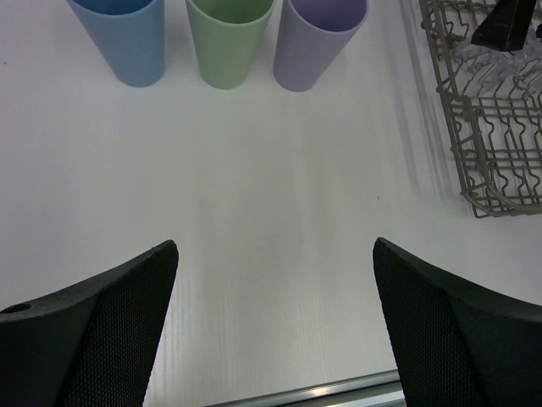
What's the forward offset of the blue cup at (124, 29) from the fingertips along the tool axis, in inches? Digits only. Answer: 8.8
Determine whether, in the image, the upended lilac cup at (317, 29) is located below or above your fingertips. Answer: above
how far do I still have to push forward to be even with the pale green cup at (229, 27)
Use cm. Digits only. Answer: 23.1
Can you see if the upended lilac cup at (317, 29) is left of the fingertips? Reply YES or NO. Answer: NO
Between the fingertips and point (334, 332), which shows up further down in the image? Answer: point (334, 332)
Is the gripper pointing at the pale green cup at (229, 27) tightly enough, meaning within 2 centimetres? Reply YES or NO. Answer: NO
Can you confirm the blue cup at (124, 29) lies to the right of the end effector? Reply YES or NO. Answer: NO
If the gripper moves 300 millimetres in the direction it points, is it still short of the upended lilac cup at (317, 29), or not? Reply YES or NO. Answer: NO
